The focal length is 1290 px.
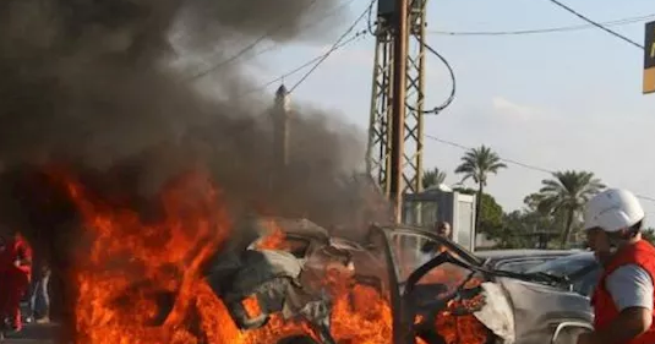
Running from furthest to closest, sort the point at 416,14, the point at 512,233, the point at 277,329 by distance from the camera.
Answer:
1. the point at 512,233
2. the point at 416,14
3. the point at 277,329

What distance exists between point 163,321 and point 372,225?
1.91 m

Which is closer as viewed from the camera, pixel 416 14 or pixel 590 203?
pixel 590 203

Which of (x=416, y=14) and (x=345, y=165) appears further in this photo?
(x=416, y=14)

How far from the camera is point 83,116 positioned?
404 inches

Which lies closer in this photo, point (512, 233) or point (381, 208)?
point (381, 208)

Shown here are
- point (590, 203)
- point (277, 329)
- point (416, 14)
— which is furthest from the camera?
point (416, 14)

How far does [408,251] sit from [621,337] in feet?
17.4

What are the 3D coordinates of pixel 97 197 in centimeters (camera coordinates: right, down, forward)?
(-188, 21, 1051)

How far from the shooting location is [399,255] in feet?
34.5

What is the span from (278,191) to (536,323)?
2.45m

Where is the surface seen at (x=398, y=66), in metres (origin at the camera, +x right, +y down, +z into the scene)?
(1.07, -1.58, 19.58)

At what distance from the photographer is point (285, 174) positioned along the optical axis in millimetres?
10796

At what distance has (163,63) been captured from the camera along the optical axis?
10.7 meters

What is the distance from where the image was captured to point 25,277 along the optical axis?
1443cm

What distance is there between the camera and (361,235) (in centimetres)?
1057

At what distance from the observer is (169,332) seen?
395 inches

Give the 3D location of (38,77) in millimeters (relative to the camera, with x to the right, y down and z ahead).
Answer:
(-2263, -734, 10153)

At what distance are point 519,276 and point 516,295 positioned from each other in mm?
298

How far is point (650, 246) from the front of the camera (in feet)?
18.6

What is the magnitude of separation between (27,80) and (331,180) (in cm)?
268

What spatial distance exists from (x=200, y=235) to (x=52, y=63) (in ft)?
5.84

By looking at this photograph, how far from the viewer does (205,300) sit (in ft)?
32.5
